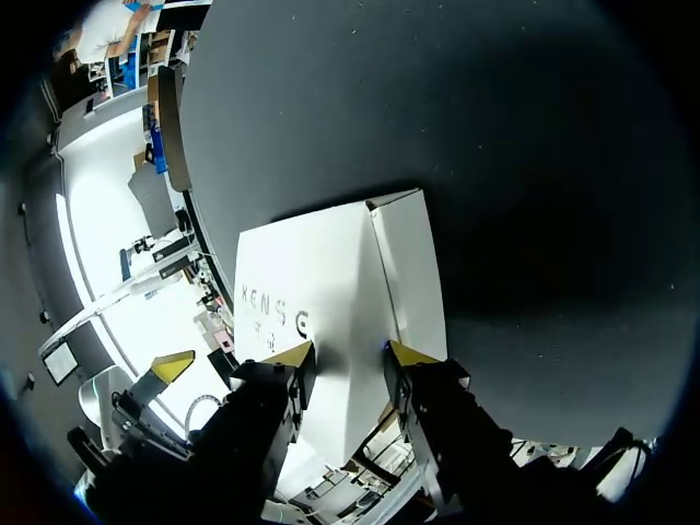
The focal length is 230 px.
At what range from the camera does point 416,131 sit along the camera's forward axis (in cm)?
9.9

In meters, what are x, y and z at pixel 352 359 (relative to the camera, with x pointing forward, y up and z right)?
(0.100, -0.044, 0.000)

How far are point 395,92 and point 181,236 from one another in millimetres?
3048

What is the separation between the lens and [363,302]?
4.00 inches

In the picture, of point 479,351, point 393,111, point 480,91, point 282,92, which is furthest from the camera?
point 282,92

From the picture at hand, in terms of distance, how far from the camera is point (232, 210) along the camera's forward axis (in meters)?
0.344

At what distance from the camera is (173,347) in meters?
2.364

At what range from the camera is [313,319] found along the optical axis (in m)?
0.115

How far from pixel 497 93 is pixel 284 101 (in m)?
0.159

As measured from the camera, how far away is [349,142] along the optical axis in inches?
5.13

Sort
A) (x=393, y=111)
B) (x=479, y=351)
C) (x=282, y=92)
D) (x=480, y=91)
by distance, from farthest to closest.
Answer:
(x=282, y=92) > (x=479, y=351) > (x=393, y=111) > (x=480, y=91)

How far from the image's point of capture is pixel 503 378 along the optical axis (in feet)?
0.384

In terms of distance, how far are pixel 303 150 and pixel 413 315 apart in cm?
14.3

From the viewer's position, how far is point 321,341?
11.1cm

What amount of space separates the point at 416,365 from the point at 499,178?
8.7 centimetres

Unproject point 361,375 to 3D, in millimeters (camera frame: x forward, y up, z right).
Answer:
(103, -55, 4)

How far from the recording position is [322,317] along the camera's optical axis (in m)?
0.110

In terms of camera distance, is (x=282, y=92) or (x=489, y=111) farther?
(x=282, y=92)

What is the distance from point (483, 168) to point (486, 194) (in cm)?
1.2

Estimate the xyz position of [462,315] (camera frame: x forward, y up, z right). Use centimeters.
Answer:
(12.6, -3.2, 6.6)

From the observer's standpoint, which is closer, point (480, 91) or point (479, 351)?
point (480, 91)

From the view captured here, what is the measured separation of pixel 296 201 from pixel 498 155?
16.5cm

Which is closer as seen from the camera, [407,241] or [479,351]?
[407,241]
